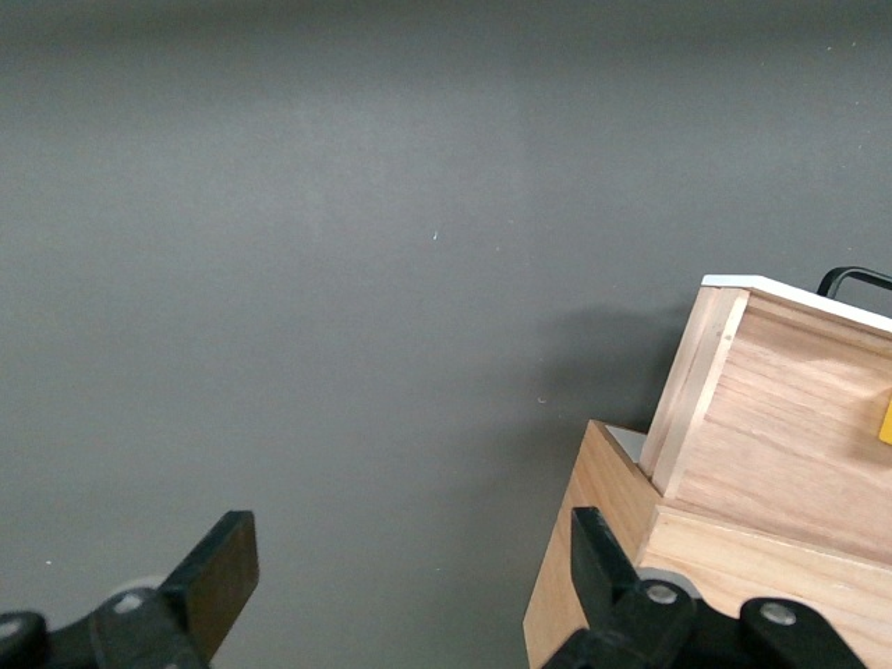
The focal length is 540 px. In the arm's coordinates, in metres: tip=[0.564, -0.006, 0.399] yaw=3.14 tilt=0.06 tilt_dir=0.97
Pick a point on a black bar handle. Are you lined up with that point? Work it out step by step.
Black bar handle: pixel (831, 282)
Spot straight below the gripper: (454, 345)
Offset right in the picture ≈ 0.290 m
Offset up in the picture ≈ 0.065 m
Picture right, in the arm's axes = (cos(yaw), sin(yaw)) = (cos(3.14), sin(3.14)) = (-1.000, 0.002)
Picture up, in the arm's axes = (-sin(yaw), cos(yaw)) = (-0.002, -1.000)
Move = offset right × picture right + offset up × picture up = 0.290 × (-1.000, 0.002) + 0.065 × (-0.002, -1.000) = (-0.290, -0.064) m
New position = tip + move = (0.564, -0.006) + (-0.290, -0.064) = (0.274, -0.070) m
Length of the move = √((-0.290)² + (-0.064)²) = 0.297 m
Lined up (within 0.02 m)? 0.297 ≥ 0.02, so no
